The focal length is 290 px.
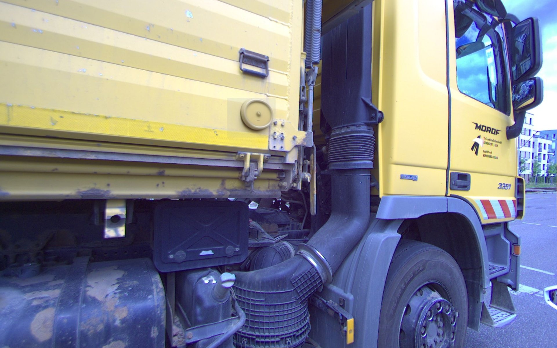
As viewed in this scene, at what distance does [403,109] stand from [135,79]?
1.37m

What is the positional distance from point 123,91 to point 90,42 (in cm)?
20

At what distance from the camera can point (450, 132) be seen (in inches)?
73.7

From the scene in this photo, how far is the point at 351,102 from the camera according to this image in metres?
1.68

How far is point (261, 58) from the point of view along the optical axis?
1.05m

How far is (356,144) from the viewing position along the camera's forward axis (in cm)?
169

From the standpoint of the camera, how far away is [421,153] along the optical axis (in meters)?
1.59

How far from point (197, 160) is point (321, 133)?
1062 millimetres

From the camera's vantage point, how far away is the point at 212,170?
1.13 m

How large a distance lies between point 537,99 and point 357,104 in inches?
59.2

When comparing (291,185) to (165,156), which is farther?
(291,185)

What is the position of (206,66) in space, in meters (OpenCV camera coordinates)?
(-0.28, -0.40, 1.09)

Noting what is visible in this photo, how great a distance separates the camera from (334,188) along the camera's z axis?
172 cm

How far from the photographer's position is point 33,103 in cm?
102

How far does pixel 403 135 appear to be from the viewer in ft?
4.84

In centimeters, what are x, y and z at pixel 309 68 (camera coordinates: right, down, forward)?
(13, -47, 129)

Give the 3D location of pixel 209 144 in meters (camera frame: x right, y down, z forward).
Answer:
(-0.35, -0.15, 1.40)

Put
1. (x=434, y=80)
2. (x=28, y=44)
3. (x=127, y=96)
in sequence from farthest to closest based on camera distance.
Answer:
(x=434, y=80) → (x=127, y=96) → (x=28, y=44)

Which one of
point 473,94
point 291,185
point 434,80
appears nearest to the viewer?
point 434,80

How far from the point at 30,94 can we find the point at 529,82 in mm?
2905

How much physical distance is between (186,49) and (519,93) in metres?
2.44

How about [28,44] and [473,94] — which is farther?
[473,94]

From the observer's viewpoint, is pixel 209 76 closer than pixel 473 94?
Yes
